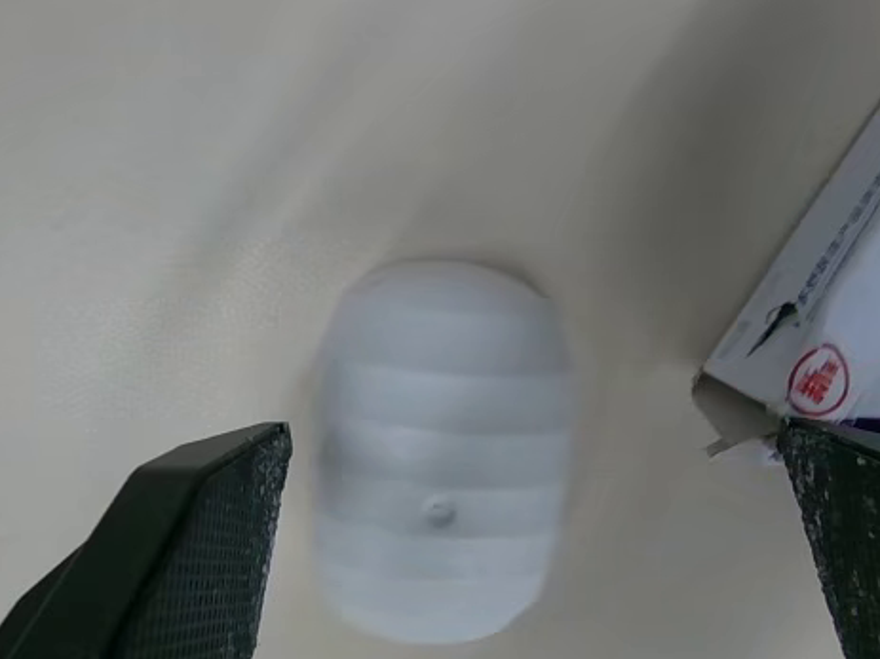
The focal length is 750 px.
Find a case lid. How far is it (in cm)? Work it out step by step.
Location: (441, 475)
Endpoints: (444, 259), (444, 642)
Apparent size = 642 - 259 = 383 px
Physical size ≈ 6.5 cm
Depth = focal length * physical size / apparent size = 750 * 6.5 / 383 = 12.7 cm
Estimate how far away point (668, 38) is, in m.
0.123
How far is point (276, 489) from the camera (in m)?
0.100
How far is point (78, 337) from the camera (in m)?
0.128
